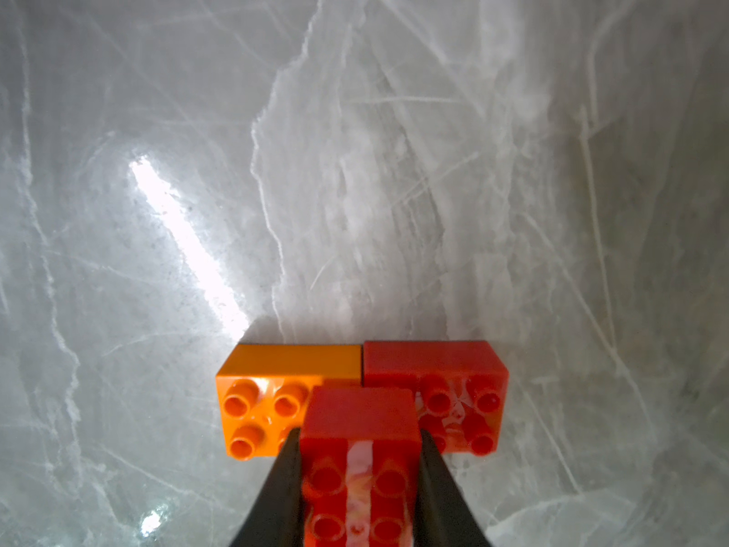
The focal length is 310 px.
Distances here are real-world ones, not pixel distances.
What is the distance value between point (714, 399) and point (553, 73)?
14.3 cm

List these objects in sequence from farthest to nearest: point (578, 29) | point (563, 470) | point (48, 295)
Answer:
point (563, 470) → point (48, 295) → point (578, 29)

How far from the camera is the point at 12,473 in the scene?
0.135 meters

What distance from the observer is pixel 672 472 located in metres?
0.142

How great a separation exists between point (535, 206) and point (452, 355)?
0.183ft

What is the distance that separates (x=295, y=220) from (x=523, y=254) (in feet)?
0.265

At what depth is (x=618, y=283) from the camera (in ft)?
0.373

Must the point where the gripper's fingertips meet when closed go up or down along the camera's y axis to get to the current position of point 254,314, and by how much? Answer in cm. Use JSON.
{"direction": "up", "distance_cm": 3.6}

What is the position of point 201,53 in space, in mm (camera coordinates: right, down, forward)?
(-48, -60, 90)

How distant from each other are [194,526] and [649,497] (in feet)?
0.711

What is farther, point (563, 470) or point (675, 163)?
point (563, 470)

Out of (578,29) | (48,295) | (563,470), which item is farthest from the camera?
(563,470)

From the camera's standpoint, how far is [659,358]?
124mm

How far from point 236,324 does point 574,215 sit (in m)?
0.126

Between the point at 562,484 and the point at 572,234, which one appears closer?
the point at 572,234

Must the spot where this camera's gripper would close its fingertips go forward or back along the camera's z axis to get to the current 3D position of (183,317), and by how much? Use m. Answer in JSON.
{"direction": "forward", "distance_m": 0.019}

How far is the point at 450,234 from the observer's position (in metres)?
0.107

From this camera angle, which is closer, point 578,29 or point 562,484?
point 578,29

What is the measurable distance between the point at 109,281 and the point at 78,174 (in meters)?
0.035

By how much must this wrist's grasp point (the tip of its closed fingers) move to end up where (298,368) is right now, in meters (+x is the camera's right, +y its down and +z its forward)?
(-0.023, -0.020, 0.009)

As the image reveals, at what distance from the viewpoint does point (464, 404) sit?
10.4cm

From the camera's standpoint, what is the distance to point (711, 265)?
0.112 metres

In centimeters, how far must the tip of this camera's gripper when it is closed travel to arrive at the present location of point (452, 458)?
6.3

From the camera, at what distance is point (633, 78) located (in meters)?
0.094

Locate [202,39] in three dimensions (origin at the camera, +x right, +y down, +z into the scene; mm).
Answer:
(-47, -63, 89)

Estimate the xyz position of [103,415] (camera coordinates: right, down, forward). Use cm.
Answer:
(-10.9, 5.5, 12.7)

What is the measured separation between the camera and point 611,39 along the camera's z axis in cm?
9.1
